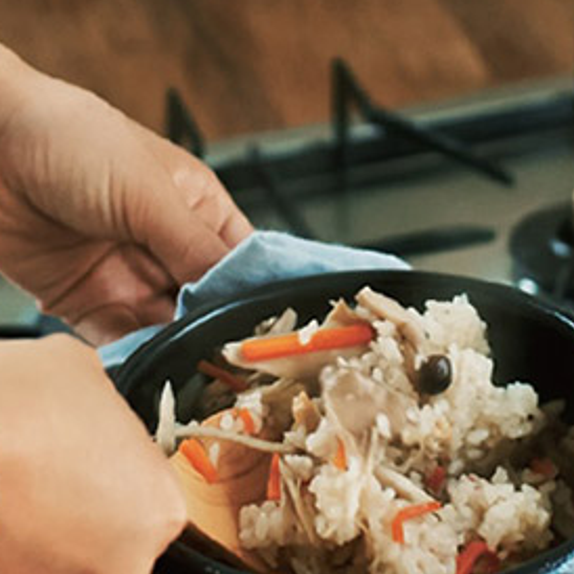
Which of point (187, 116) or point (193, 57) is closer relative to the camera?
point (187, 116)

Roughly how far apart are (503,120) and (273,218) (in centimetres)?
17

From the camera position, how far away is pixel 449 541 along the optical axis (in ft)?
2.42

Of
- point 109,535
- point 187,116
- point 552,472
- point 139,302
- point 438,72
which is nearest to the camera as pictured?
point 109,535

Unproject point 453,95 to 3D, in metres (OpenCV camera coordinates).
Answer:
(0.11, -0.13, 1.41)

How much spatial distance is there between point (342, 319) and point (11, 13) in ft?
2.57

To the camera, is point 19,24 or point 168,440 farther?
point 19,24

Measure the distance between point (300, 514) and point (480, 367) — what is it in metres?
0.09

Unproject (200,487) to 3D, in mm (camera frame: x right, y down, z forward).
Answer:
(-32, 74, 770)

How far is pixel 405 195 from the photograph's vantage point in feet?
4.22

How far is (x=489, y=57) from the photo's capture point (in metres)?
1.47

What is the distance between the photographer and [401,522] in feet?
2.41

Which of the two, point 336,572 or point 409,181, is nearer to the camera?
point 336,572

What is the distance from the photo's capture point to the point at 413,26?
1.51m

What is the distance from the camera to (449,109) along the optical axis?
1316 mm

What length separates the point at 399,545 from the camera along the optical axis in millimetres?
726

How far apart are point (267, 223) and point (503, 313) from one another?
0.43 m

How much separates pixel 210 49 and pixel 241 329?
26.9 inches

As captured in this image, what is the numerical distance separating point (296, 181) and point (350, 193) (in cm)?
3

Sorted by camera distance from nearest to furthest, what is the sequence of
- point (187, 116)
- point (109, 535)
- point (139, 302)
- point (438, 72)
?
point (109, 535), point (139, 302), point (187, 116), point (438, 72)

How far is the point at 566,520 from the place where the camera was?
30.7 inches

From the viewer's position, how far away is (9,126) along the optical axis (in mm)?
967

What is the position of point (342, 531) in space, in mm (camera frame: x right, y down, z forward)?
(19, 85, 726)
